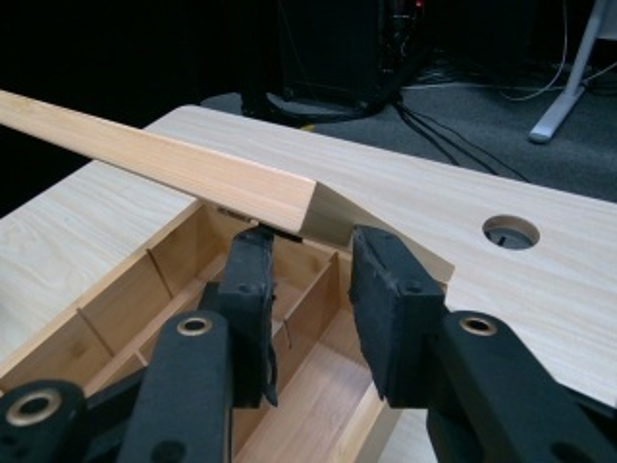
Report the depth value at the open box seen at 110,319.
324 mm
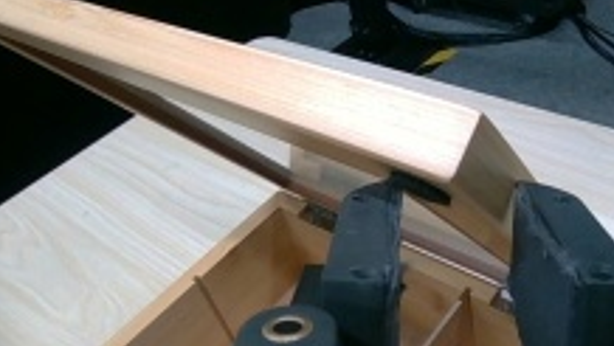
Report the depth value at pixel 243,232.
375 mm
